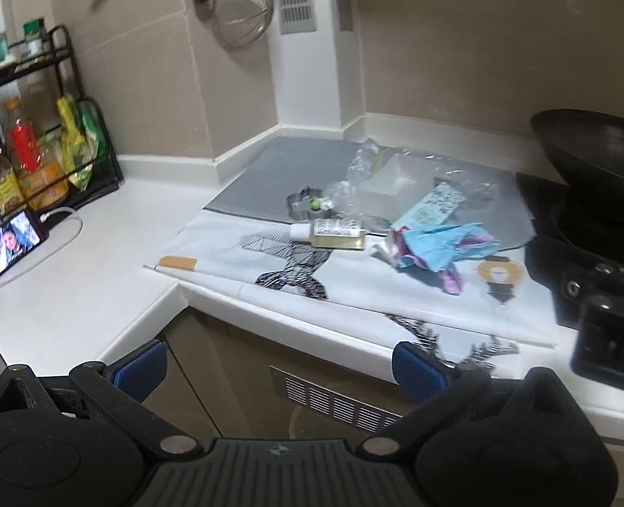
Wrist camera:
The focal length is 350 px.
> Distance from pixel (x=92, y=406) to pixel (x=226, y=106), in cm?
59.6
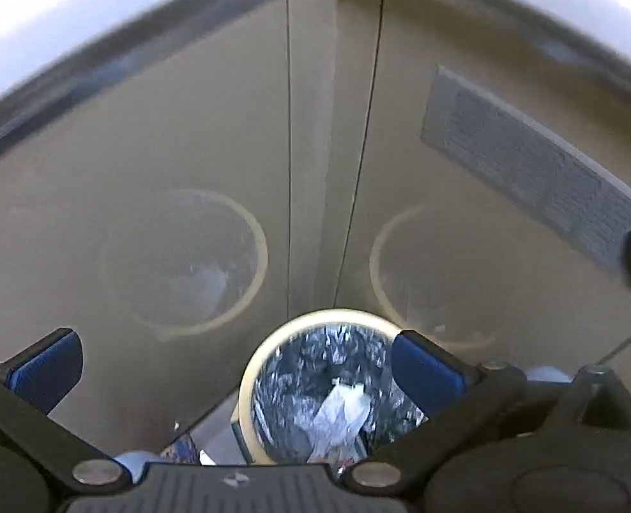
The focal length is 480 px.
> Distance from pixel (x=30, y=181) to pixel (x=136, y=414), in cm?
46.2
